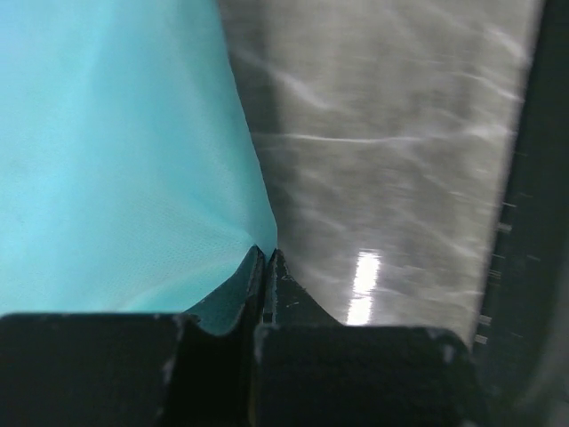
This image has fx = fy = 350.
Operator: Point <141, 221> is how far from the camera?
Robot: 7.4 in
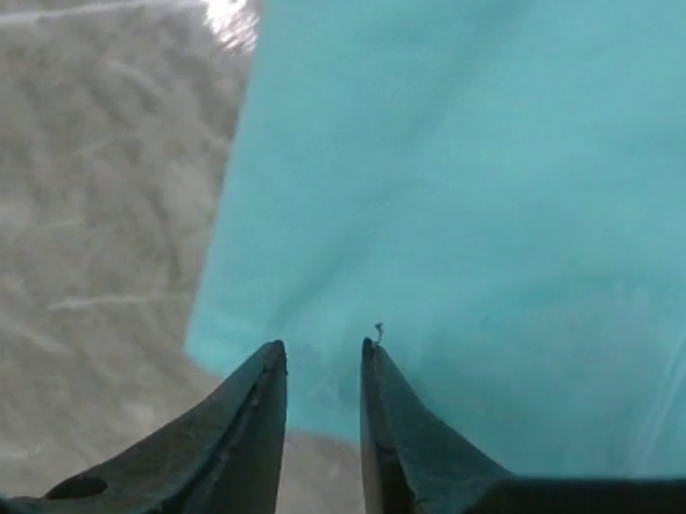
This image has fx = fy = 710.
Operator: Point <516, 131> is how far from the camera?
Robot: 6.2 in
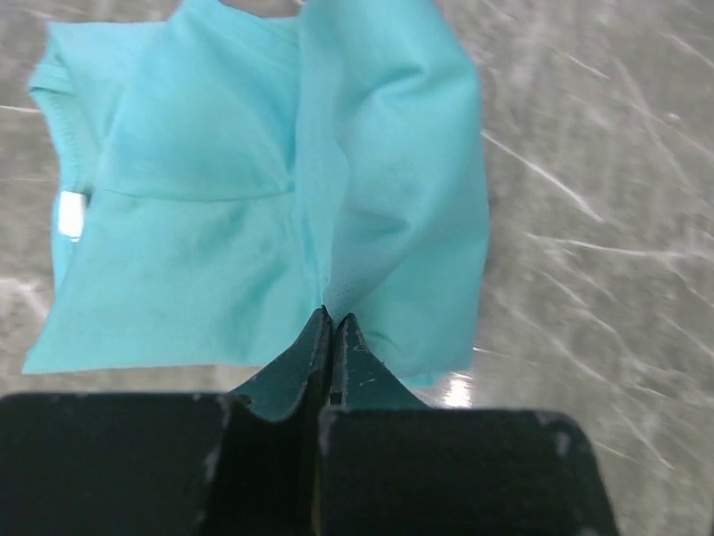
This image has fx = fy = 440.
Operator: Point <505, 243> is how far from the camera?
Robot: 10.6 in
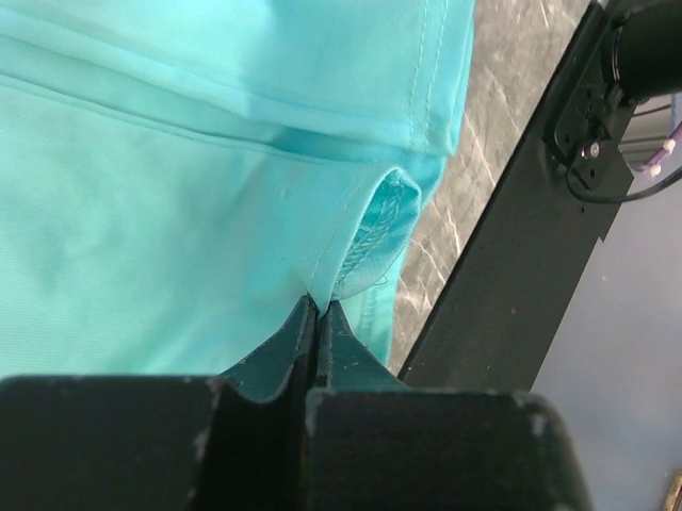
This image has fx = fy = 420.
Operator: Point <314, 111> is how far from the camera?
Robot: 6.7 in
